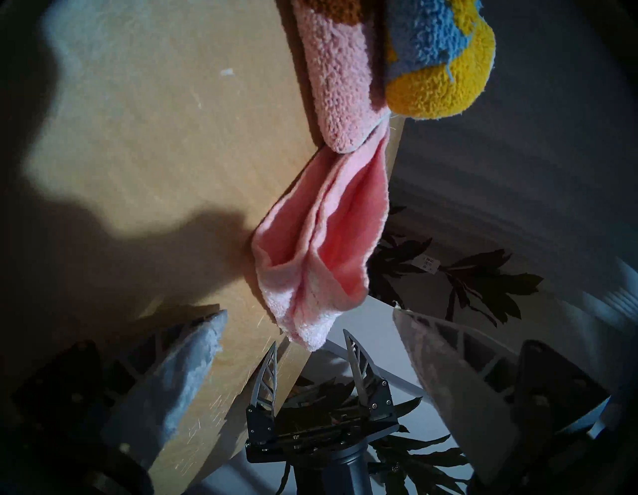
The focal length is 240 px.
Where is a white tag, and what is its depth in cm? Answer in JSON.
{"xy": [424, 262], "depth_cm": 118.9}
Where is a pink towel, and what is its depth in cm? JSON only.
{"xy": [340, 33], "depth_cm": 7.4}
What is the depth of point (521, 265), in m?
1.201
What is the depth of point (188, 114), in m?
0.064
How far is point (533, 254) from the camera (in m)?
1.092
